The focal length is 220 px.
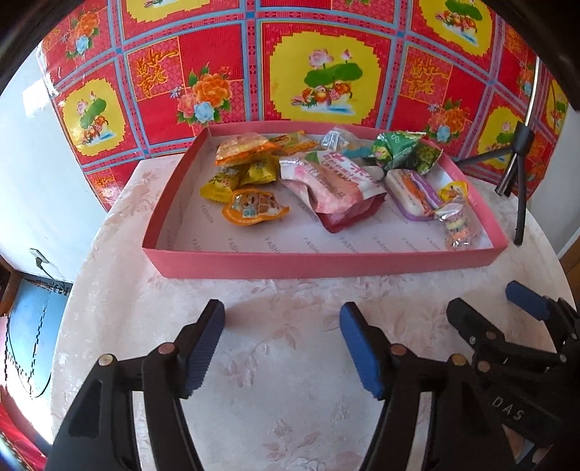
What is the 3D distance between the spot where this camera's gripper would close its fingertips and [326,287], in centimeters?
3.0

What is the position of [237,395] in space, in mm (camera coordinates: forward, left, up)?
(95, 22, -77)

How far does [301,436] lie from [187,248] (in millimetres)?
139

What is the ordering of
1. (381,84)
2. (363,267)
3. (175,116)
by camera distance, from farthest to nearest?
(175,116), (381,84), (363,267)

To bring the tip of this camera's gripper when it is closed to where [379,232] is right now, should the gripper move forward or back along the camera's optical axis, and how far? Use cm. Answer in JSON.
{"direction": "forward", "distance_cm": 2.9}

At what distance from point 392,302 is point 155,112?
29.5cm

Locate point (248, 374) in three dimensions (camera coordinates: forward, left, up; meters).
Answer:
(0.102, 0.017, -0.067)

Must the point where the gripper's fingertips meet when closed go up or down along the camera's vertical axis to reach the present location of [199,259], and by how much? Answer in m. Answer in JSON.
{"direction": "up", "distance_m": 0.028}

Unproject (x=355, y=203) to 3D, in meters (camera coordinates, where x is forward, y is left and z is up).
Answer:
(0.134, -0.048, 0.027)

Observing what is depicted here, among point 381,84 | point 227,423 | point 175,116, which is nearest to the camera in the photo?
point 227,423

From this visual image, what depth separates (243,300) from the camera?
5.03 inches

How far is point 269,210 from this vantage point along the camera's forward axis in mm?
149

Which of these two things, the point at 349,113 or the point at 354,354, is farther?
the point at 349,113

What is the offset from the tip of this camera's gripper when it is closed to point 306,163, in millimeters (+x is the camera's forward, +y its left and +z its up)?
(22, -19, 95)

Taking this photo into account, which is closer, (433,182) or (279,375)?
(279,375)

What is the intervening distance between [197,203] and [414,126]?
0.845 feet

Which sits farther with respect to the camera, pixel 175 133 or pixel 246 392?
pixel 175 133

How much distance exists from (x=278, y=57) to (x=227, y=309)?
0.223m

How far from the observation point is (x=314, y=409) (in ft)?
0.297

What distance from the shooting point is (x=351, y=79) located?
0.171m

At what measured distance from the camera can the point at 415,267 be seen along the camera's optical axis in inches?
5.02

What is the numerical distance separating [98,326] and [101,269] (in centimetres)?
4.9

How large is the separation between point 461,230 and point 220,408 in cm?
21.0

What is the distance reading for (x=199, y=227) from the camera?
160mm

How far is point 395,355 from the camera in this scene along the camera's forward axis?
0.220ft

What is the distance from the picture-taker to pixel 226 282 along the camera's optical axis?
0.134 meters

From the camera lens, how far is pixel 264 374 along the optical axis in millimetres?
102
